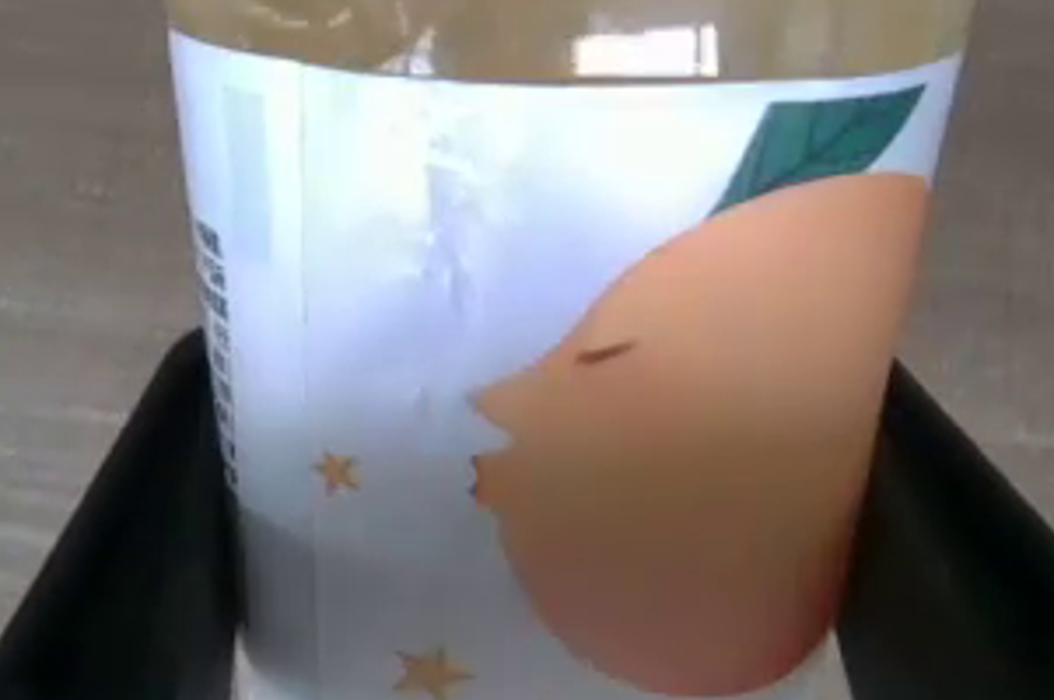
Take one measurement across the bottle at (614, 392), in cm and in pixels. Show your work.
True size: about 5.2 cm
Opposite edges: (218, 392), (880, 392)
Size in the image = 880 - 218 = 662 px
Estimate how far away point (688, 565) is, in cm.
8.8
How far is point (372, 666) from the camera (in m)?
0.09
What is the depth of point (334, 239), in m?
0.08
